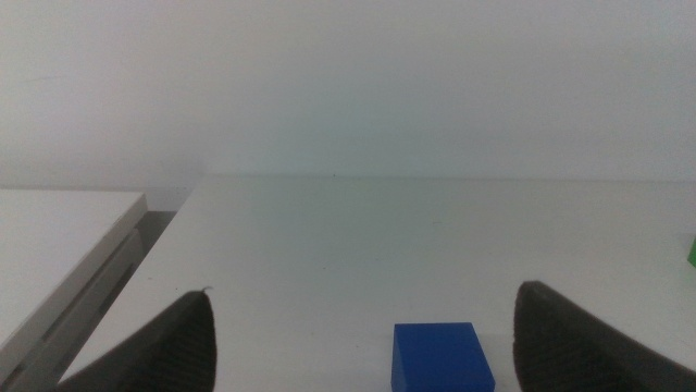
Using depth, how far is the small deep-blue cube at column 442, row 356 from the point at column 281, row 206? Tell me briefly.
Roughly 319mm in a straight line.
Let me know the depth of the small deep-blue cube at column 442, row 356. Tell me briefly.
Roughly 290mm.
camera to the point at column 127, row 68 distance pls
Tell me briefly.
Roughly 584mm.
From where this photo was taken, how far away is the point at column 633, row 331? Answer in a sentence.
It's roughly 387mm from the lens.
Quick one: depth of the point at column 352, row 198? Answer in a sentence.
Its depth is about 586mm.
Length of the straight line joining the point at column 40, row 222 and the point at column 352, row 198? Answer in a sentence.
My estimate is 338mm.
